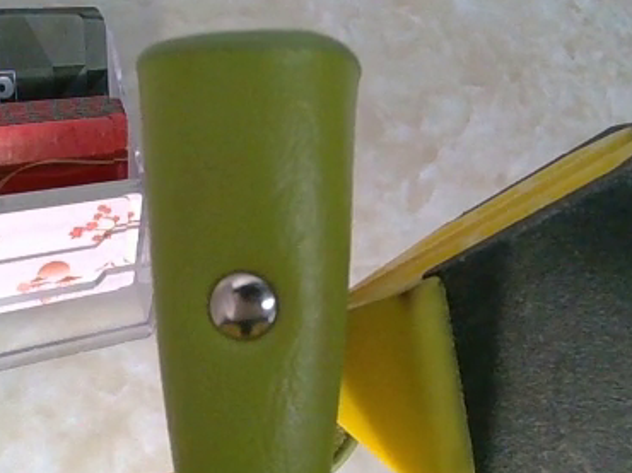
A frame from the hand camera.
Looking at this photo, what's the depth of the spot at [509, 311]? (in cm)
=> 8.4cm.
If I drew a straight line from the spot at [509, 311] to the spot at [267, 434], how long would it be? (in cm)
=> They're about 3.9cm apart.
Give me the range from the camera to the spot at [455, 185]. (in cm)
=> About 40.8cm.
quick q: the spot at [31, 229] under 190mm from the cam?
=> No.
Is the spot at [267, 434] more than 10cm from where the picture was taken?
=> No.
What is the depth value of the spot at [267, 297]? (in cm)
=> That's 5.5cm.
